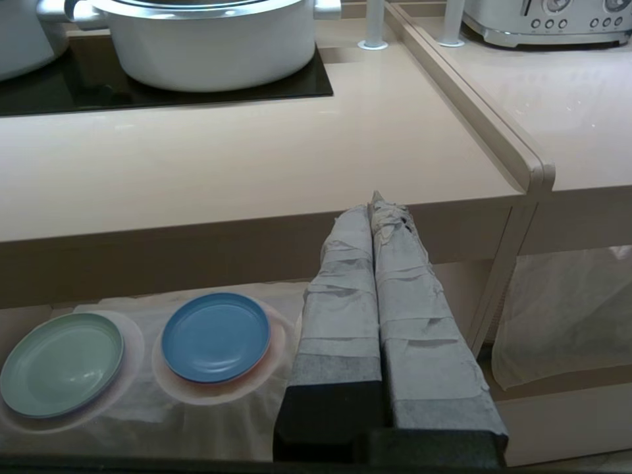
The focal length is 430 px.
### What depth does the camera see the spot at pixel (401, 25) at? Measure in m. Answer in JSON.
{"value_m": 0.790}

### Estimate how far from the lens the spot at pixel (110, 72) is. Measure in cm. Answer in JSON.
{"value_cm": 69.5}

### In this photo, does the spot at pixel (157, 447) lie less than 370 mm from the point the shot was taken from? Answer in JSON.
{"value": false}

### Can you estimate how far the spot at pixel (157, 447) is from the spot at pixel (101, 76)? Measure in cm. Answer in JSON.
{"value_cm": 60.4}

